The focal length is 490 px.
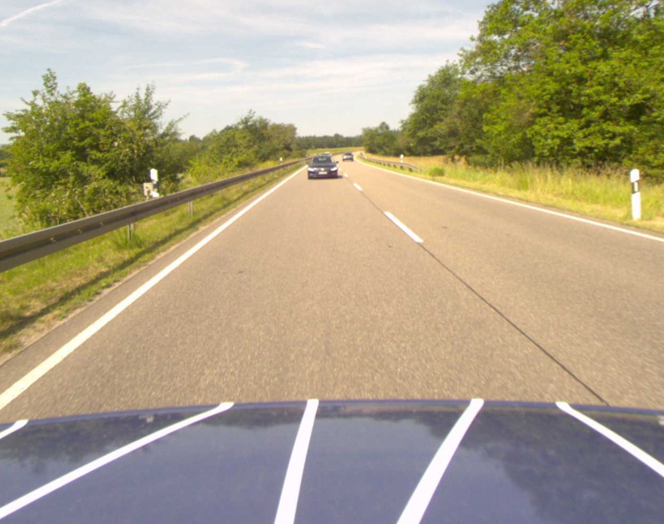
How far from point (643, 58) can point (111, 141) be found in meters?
25.1

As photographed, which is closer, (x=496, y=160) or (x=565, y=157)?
(x=565, y=157)

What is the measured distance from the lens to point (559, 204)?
14.4m

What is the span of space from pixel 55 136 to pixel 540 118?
22.6m

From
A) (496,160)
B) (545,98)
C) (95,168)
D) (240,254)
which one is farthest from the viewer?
(496,160)

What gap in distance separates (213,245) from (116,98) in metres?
12.8

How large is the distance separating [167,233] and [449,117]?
2634 cm

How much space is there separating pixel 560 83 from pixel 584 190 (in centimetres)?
1149

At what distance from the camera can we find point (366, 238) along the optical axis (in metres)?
9.49

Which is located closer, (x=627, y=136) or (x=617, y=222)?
(x=617, y=222)

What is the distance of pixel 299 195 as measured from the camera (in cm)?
1907

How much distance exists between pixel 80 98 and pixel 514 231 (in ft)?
49.3

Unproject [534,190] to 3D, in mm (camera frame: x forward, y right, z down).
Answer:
(17989, 7394, -2699)

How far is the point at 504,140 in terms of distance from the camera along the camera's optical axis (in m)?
26.6

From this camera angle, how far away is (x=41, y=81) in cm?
1501

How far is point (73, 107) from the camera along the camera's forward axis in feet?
54.2

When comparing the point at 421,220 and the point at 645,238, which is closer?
the point at 645,238

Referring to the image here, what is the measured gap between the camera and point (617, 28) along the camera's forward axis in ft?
87.3

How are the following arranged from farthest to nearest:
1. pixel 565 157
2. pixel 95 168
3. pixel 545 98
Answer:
pixel 565 157 > pixel 545 98 > pixel 95 168

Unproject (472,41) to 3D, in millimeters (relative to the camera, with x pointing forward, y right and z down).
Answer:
(28874, 8883, -13831)

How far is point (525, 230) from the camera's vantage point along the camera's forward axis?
398 inches

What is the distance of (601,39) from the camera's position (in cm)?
2269

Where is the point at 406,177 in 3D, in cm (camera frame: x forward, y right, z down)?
(2929, 448, -519)
